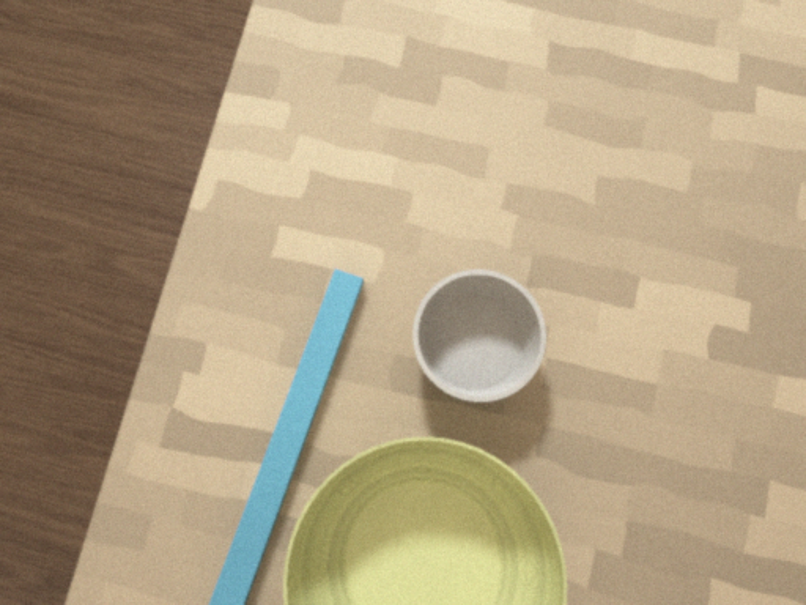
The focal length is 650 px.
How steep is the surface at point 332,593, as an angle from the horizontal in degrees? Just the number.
43
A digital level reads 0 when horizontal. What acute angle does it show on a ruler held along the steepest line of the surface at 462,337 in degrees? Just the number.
0
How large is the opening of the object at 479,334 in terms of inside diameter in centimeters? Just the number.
6
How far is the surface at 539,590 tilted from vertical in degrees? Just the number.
30
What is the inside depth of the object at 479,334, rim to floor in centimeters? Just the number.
3
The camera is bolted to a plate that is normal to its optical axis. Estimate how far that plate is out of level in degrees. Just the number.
10
